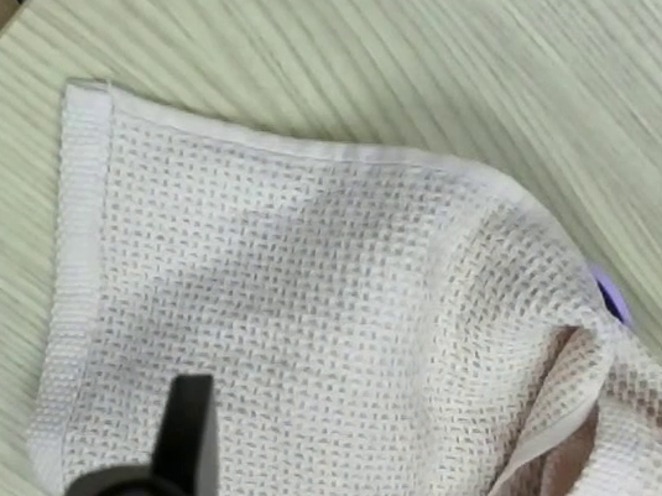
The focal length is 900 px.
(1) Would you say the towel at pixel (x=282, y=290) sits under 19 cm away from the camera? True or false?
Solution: false
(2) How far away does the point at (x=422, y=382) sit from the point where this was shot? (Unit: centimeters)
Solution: 32.5 cm
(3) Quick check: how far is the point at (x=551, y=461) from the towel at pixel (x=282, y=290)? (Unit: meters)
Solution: 0.114 m
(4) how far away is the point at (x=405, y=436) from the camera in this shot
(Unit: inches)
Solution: 13.1 in
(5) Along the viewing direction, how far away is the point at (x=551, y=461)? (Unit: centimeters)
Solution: 32.2 cm
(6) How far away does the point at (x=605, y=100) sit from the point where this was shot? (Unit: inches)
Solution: 13.8 in
